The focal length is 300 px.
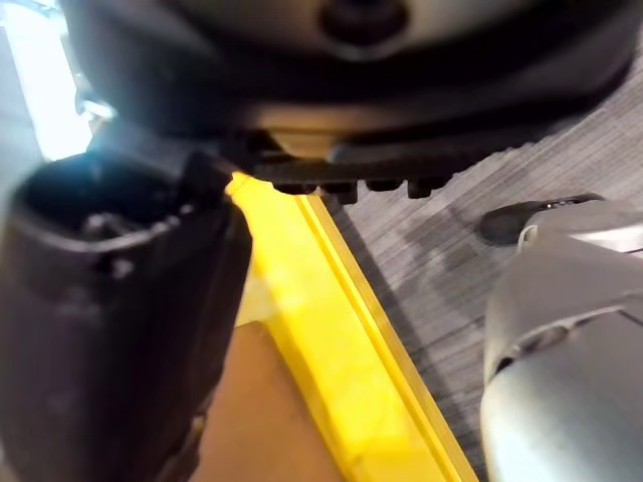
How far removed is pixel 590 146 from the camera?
0.511 metres

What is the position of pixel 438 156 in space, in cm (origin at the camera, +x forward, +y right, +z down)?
(6.3, 2.3, -1.9)

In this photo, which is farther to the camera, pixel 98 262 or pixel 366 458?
pixel 366 458

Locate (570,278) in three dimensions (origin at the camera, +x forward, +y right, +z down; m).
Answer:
(0.167, 0.134, 0.017)

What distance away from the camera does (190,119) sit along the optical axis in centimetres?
4.8

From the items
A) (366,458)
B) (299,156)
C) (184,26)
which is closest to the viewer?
(184,26)

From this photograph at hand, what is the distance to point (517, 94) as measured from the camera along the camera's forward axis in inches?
1.89

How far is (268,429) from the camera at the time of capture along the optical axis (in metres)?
0.455

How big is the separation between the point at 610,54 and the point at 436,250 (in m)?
0.628

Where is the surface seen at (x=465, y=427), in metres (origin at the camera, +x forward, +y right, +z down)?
(0.644, 0.291, 0.382)

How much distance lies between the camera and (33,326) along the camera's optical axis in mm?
40

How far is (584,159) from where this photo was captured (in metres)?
0.516

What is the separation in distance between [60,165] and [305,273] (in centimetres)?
52.3

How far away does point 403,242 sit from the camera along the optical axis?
0.677 metres

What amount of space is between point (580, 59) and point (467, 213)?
61.5 cm

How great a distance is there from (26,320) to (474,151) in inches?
3.11

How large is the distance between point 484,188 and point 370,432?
1.639ft

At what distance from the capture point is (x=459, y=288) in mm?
629

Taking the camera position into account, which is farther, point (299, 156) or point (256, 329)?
point (256, 329)

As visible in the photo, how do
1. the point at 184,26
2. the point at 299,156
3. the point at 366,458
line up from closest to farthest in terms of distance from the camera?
the point at 184,26, the point at 299,156, the point at 366,458

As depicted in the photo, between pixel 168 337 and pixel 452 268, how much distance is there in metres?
0.649

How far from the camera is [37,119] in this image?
28.25 inches

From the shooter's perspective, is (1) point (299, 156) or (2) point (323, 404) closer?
(1) point (299, 156)
